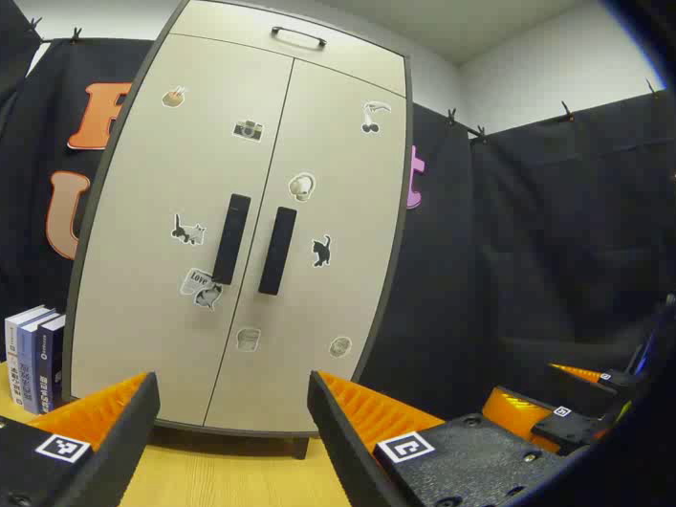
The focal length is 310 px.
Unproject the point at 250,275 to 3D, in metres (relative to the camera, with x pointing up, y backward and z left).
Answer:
(-0.040, -0.456, 0.132)

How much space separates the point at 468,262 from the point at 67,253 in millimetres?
1410

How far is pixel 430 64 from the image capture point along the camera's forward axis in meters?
1.534

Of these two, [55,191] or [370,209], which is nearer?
[370,209]

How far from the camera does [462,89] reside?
1649 mm

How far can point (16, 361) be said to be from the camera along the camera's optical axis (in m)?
0.294

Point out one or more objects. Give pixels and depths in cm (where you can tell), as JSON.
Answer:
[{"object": "shoe cabinet", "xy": [239, 231], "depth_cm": 41.1}, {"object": "desk", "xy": [218, 500]}]

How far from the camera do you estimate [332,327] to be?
20.58 inches

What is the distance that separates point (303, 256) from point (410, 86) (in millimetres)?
488

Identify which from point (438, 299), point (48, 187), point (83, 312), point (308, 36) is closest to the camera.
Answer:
point (83, 312)

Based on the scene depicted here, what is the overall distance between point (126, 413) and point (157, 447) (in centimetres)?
58.3

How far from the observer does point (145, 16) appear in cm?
71.8

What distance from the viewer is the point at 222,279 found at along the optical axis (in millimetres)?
406

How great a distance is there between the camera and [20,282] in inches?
23.28

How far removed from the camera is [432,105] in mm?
1506

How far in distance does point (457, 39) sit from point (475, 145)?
1117 mm

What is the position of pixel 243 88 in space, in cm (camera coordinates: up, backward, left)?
(31.8, -43.2, 14.1)

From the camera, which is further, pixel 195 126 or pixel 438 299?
pixel 438 299
